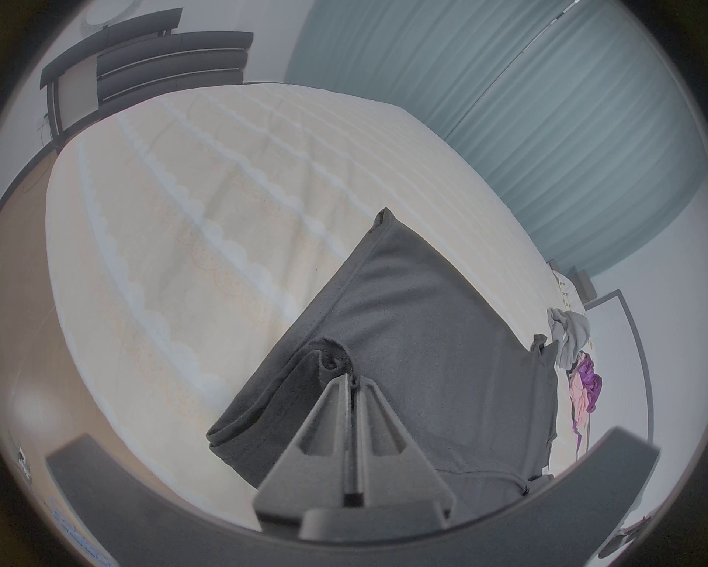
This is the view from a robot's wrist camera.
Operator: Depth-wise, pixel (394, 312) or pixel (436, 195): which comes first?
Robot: pixel (394, 312)
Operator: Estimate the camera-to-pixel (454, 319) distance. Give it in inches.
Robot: 8.1
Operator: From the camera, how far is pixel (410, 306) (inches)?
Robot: 7.2
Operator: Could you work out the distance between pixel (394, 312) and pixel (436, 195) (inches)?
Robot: 12.0
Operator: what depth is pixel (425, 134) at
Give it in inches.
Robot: 27.9
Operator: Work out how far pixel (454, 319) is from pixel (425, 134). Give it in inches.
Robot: 35.7
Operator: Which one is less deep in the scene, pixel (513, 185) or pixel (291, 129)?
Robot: pixel (291, 129)
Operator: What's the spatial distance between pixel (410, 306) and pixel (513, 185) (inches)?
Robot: 62.1
